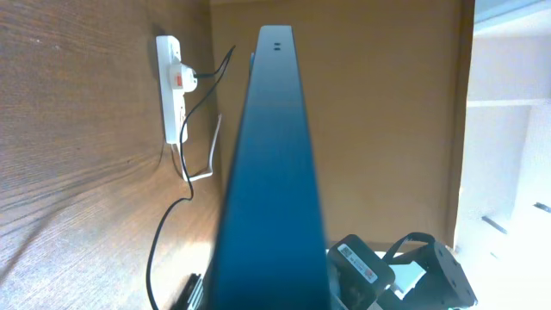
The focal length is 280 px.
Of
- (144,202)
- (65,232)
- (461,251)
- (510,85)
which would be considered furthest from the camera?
(461,251)

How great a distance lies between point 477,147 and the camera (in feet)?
8.04

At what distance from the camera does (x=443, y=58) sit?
84.5 cm

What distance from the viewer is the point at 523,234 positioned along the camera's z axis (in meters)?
2.55

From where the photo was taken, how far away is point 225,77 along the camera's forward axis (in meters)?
0.94

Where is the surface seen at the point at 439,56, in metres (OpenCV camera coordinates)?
(0.499, -0.303, 0.845)

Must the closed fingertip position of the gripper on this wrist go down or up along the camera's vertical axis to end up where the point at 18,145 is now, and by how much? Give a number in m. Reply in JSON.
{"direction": "up", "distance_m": 0.043}

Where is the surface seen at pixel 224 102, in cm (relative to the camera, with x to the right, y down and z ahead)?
(-17.6, -18.2, 95.0)

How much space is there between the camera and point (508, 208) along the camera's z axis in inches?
99.92

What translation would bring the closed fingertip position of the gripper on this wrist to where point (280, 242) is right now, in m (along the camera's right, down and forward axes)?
(0.002, -0.018, -0.046)

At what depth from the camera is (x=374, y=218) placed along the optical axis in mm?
953

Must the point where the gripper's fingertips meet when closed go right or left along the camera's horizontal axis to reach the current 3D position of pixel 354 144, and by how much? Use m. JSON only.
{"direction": "right", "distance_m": 0.257}

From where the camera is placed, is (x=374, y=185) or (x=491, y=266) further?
(x=491, y=266)

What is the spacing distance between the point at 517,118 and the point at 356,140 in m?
2.33

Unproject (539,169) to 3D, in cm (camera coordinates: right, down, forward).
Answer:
(231.3, 11.9, 242.9)

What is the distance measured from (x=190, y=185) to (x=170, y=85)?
24.8 cm

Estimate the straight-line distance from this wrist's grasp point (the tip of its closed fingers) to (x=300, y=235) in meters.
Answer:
0.05

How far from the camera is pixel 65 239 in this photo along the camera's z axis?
0.30 m

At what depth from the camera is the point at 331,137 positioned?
92.1cm

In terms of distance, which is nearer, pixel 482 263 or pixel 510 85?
pixel 510 85

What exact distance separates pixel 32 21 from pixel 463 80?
39.05 inches

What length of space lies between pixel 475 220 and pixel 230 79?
275.9cm

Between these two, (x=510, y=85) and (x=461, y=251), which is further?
(x=461, y=251)

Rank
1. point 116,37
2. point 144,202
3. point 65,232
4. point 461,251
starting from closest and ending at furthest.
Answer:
point 65,232, point 116,37, point 144,202, point 461,251

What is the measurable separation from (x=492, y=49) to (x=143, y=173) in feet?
8.58

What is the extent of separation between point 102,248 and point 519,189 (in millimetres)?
3229

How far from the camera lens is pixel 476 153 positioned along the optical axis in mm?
2465
